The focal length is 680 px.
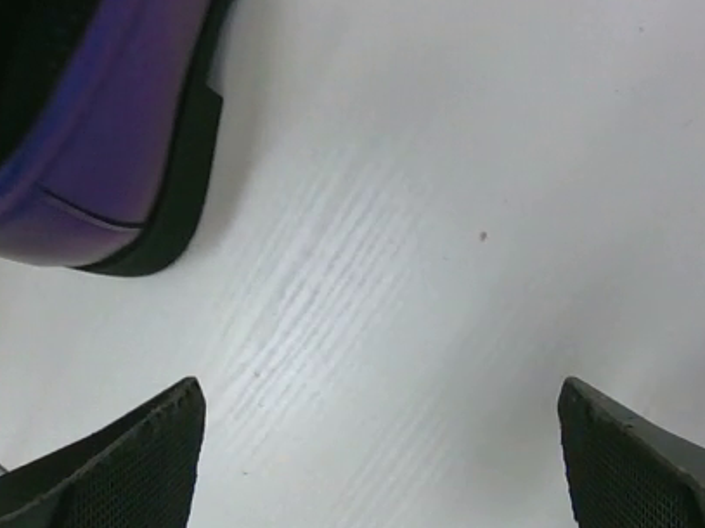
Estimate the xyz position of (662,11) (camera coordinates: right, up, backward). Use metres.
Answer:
(0.118, 0.096, -0.255)

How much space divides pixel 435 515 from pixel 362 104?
0.169 metres

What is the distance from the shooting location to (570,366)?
25.5 centimetres

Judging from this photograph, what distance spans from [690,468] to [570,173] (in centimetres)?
18.5

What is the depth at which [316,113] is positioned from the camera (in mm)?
285

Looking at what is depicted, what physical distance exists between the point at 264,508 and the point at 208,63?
0.186 m

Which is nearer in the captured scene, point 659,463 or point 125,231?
point 659,463

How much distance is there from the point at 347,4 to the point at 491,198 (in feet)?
0.330

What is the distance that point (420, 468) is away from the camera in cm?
26.7

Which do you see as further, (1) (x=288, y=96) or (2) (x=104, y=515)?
(1) (x=288, y=96)

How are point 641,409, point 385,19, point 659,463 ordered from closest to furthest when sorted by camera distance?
point 659,463
point 641,409
point 385,19

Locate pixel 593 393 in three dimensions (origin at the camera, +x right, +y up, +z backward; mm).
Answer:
(47, -26, -130)

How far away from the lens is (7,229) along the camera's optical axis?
8.61 inches

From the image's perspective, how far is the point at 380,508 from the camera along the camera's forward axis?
0.270 m

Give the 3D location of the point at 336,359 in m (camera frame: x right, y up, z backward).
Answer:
(-0.006, -0.039, -0.277)

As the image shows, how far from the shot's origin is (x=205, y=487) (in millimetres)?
288

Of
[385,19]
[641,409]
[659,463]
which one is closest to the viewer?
[659,463]

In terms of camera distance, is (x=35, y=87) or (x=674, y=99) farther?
(x=35, y=87)

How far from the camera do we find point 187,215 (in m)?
0.286

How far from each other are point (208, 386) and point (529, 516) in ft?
0.467

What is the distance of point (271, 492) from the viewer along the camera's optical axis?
281mm

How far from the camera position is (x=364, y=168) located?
0.279 m

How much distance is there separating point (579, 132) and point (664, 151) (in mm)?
32
